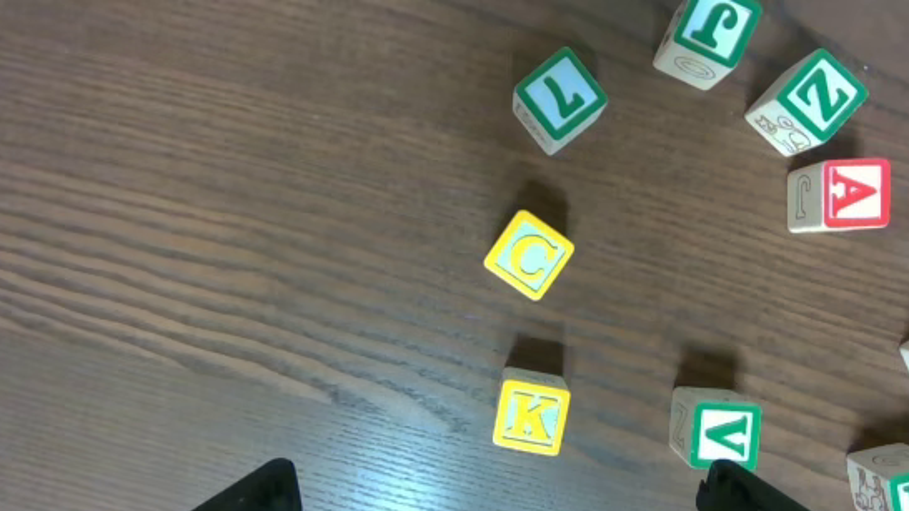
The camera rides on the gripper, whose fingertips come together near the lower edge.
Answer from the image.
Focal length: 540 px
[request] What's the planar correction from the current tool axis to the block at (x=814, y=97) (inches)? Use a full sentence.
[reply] The in-plane displacement between the gripper axis and the block at (x=814, y=97) amounts to 5.4 inches to the right and 1.9 inches up.
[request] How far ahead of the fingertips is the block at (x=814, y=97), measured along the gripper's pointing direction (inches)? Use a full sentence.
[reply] Moving straight along its axis, the tool tip reaches the level of the block at (x=814, y=97) after 6.8 inches.
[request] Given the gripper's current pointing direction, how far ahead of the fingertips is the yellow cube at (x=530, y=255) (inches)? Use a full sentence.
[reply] The fingertips would draw level with the yellow cube at (x=530, y=255) after a forward move of 5.8 inches.
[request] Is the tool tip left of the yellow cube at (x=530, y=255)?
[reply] Yes
